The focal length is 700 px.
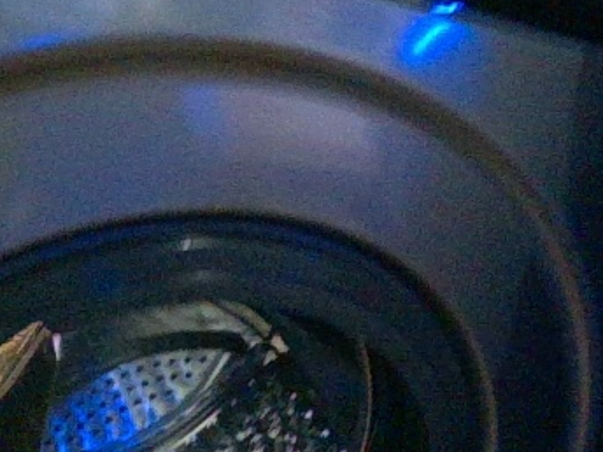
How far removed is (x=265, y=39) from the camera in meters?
0.229

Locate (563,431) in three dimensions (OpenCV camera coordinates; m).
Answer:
(0.145, 0.114, 0.395)

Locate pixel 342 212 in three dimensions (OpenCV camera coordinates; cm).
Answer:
(1.6, -0.5, 27.1)

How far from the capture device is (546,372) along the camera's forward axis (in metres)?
0.368

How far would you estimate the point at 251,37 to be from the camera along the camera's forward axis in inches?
8.92

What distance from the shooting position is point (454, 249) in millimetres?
305

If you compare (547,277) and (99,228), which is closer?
(99,228)

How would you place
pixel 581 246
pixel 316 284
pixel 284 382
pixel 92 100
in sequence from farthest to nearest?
pixel 284 382, pixel 581 246, pixel 316 284, pixel 92 100

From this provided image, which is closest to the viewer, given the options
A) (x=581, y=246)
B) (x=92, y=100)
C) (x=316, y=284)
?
(x=92, y=100)

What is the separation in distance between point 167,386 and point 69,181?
587 millimetres

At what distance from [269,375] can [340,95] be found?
0.515 meters

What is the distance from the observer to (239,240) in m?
0.255

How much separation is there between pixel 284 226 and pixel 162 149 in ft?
0.196

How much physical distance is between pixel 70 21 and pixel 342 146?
0.348 feet

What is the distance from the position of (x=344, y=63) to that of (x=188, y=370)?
0.581m

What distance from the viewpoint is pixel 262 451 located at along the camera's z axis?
0.677 metres

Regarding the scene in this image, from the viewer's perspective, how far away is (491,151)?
292 mm

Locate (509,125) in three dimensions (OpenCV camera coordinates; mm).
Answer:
(84, -41, 289)

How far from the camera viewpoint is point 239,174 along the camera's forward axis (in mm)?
245

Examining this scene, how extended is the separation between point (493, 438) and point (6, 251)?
274 millimetres

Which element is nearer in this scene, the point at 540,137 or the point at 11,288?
the point at 11,288

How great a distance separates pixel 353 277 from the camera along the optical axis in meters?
0.287

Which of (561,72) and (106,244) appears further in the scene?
(561,72)
